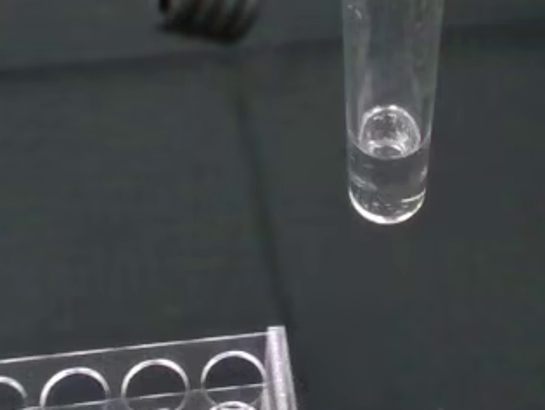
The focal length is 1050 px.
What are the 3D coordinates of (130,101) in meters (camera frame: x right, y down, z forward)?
(-0.065, -0.048, 0.484)

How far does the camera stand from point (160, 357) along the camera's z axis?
402mm

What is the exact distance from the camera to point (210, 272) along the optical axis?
431mm

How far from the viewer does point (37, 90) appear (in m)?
0.48

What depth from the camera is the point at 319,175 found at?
1.522 ft

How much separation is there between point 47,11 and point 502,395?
28.2cm

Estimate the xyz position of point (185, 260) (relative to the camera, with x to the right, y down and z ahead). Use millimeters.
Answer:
(-35, 23, 434)

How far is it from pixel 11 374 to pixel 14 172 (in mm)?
100

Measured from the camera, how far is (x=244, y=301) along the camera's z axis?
42.4cm

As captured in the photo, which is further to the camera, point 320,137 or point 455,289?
point 320,137

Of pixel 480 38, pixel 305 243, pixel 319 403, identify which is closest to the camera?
pixel 319 403

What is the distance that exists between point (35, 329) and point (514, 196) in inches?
8.27

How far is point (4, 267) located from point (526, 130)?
0.24 metres

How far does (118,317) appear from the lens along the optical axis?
417 mm

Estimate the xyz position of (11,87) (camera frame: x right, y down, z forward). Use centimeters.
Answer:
(-12.0, -5.4, 48.6)

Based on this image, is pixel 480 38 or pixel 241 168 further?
pixel 480 38

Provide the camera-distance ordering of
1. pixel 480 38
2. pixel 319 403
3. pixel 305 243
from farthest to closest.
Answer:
pixel 480 38, pixel 305 243, pixel 319 403

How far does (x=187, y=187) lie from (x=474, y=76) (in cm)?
15.2

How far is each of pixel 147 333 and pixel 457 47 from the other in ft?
0.70

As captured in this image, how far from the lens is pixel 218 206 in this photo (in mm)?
451

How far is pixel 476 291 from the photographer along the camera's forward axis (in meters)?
0.43

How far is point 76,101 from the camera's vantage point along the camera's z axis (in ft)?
1.58

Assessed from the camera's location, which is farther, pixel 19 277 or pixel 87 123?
pixel 87 123
